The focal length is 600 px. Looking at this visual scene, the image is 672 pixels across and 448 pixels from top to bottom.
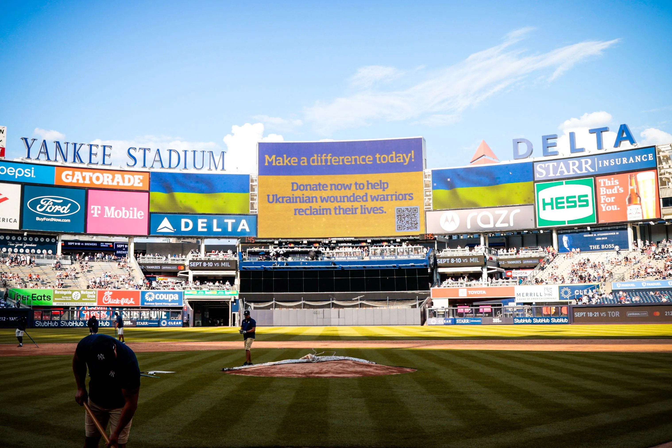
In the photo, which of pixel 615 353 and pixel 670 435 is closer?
pixel 670 435

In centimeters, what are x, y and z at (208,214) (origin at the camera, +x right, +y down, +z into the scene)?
(-1649, -125, 7788)

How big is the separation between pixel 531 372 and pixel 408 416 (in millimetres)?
7882

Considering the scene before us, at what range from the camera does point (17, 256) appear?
69125 mm

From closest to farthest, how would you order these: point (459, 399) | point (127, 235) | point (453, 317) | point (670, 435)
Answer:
1. point (670, 435)
2. point (459, 399)
3. point (453, 317)
4. point (127, 235)

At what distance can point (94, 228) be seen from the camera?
7362 cm

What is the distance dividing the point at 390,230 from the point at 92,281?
3647 centimetres

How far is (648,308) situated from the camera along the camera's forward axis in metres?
51.8

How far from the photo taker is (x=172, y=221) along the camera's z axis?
3024 inches

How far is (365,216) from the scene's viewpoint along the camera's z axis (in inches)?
3105

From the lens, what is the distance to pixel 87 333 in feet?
147

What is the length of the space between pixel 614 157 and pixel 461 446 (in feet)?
227

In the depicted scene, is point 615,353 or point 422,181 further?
point 422,181

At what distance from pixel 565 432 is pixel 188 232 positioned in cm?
7127

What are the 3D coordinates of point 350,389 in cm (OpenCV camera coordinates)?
(36, 401, 1453)

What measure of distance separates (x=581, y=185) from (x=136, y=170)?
54877 millimetres

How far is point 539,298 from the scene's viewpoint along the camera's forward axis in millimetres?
63438

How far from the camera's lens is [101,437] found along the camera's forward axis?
29.6 ft

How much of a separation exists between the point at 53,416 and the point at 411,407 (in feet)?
22.6

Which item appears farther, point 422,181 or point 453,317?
point 422,181

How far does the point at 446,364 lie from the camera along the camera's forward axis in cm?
2048

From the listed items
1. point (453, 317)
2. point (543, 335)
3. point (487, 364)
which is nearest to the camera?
point (487, 364)

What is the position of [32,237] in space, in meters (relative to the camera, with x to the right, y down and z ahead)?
(-37.18, 1.64, 73.56)
